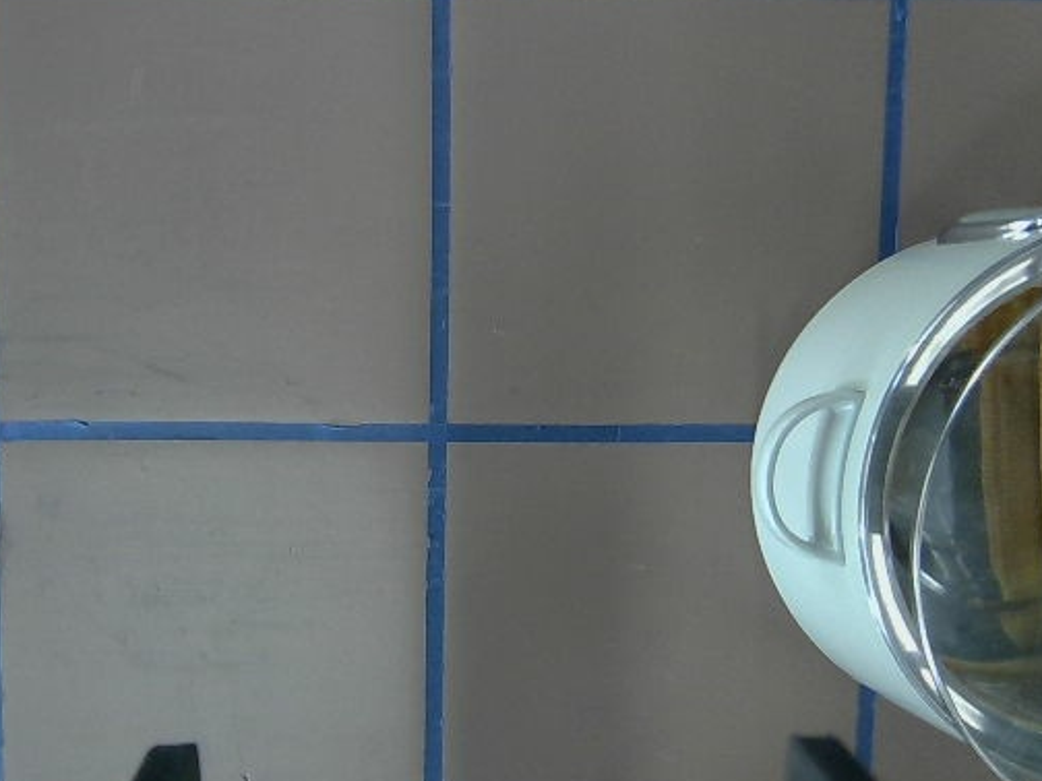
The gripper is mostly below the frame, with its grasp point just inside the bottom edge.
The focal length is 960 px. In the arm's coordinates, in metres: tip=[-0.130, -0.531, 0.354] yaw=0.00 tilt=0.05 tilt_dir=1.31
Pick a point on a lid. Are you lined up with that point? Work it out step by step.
Lid: pixel (991, 513)
Spot straight below the gripper: (426, 484)
Offset right in the image ≈ 0.287 m
Offset up in the image ≈ -0.013 m
Image right, in the arm's axes = (cos(yaw), sin(yaw)) = (cos(0.00), sin(0.00)) = (1.000, 0.000)
Image up, in the arm's axes = (-sin(yaw), cos(yaw)) = (0.000, 1.000)
Move = offset right × image right + offset up × image up = 0.287 × (1.000, 0.000) + (-0.013) × (0.000, 1.000) = (0.287, -0.013) m
Goal = tip + move = (-0.130, -0.531) + (0.287, -0.013) = (0.157, -0.544) m
Length of the move = √(0.287² + (-0.013)²) = 0.287 m
Lined up (within 0.02 m)? 0.287 ≥ 0.02, so no
